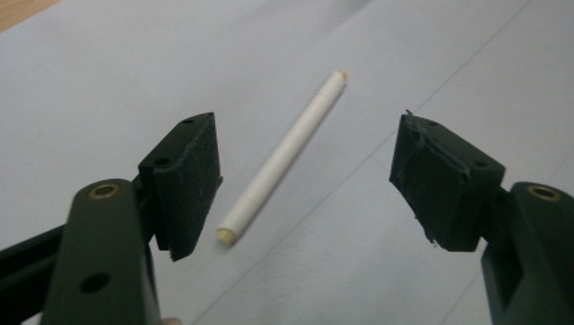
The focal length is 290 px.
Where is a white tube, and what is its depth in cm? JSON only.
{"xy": [249, 202], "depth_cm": 17.9}
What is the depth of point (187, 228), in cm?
8.2
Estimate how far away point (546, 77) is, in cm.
22.2
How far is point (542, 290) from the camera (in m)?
0.05
